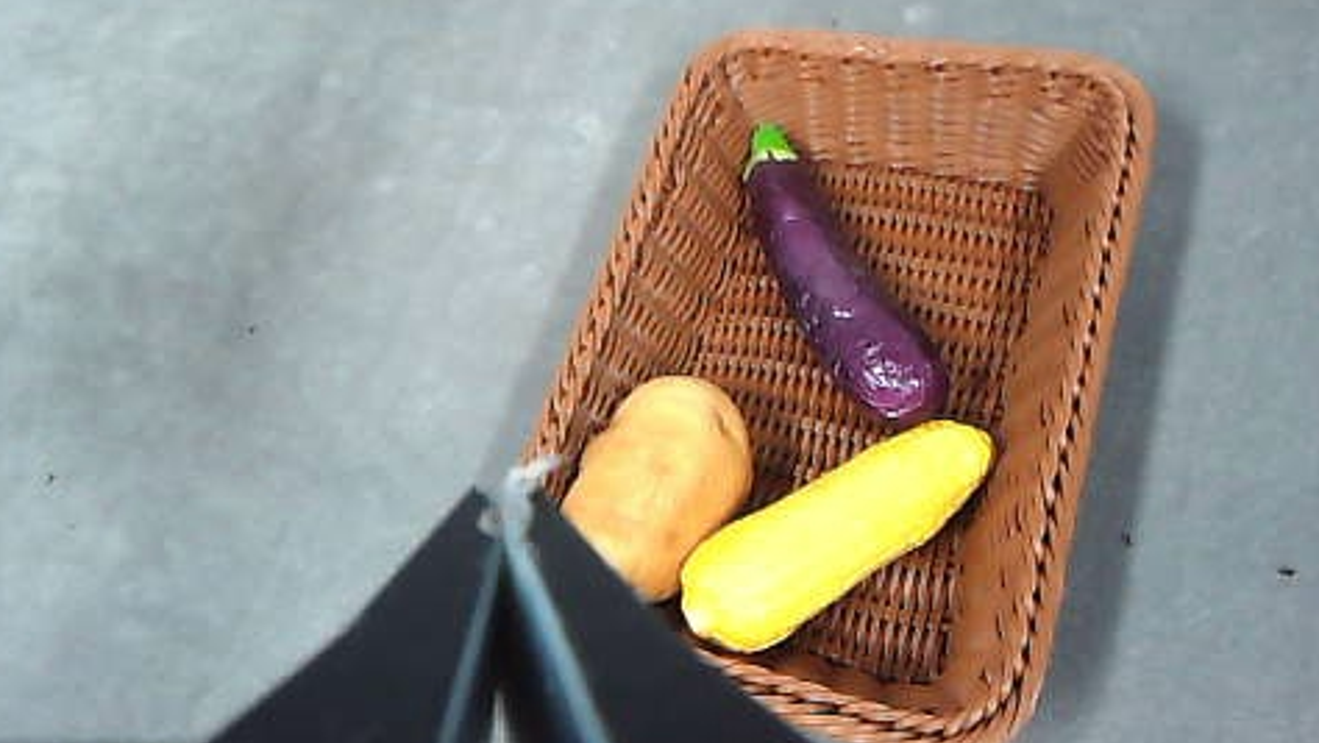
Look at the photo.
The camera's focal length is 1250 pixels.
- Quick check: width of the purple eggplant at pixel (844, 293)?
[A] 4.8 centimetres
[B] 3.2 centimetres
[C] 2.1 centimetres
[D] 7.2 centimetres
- [B]
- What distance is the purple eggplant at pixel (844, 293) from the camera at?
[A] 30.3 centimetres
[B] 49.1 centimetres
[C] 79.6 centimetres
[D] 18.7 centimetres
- [B]
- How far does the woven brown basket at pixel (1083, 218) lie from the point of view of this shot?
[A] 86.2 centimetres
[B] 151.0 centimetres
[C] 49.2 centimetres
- [C]
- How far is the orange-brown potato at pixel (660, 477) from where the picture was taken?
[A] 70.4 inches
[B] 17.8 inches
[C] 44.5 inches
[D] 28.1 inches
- [B]
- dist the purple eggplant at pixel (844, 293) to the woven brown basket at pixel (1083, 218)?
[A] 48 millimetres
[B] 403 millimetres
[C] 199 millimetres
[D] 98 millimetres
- [D]
